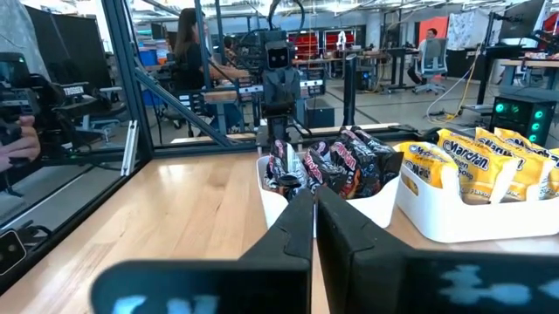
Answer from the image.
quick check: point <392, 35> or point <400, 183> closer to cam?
Point <400, 183>, it seems.
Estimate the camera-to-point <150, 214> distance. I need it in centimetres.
About 48.3 cm.
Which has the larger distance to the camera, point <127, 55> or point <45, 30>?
Point <45, 30> sits farther back.
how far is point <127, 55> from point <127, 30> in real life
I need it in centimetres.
They're about 5.7 cm apart.
